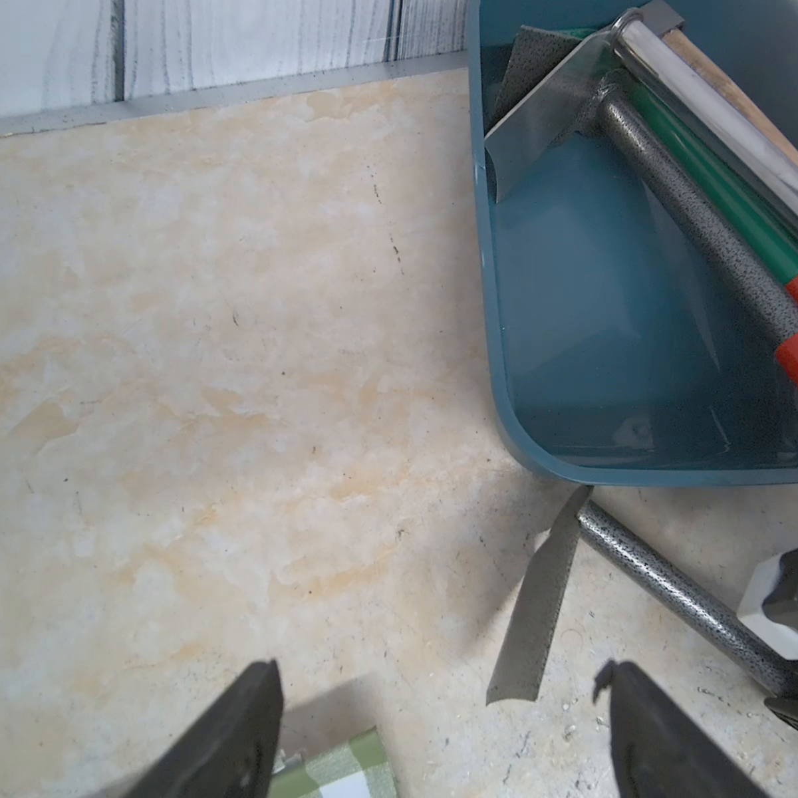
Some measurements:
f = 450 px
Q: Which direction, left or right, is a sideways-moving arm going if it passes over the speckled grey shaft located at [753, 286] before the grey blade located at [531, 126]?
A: left
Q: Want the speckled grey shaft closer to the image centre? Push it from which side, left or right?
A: right
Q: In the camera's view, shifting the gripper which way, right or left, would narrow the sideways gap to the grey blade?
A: right
